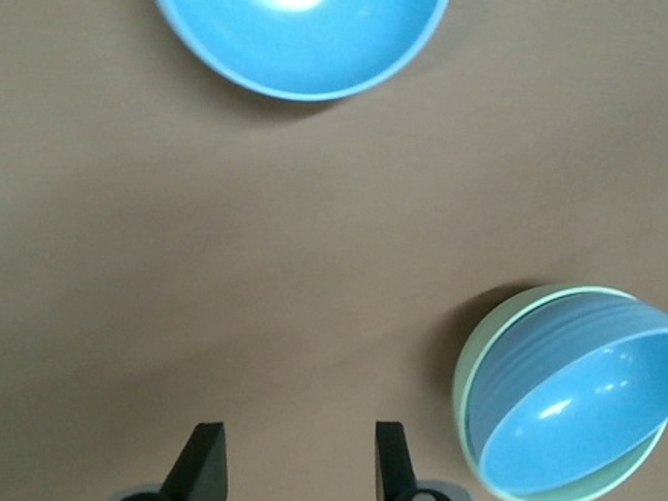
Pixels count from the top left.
The distance between the lens and the green bowl at (467,376) is 31.9 cm.
A string stretched from the green bowl at (467,376) to the nested blue bowl at (588,414) would measure 9.3 cm.
The distance of the spot at pixel (28,287) from the spot at pixel (551,299) is about 27.8 cm.
From the viewpoint of this photo, the nested blue bowl at (588,414) is 35.5 cm away.
Seen from the camera, of the spot at pixel (543,188) and the spot at pixel (28,287) the further one is the spot at pixel (543,188).
The distance between the lens and the spot at pixel (513,22) is 32.9 cm.
Of the spot at pixel (551,299) and the spot at pixel (624,282), the one sitting further away is the spot at pixel (624,282).
The 3D distance between the spot at pixel (513,22) and the spot at pixel (624,282) comes to 18.3 cm.
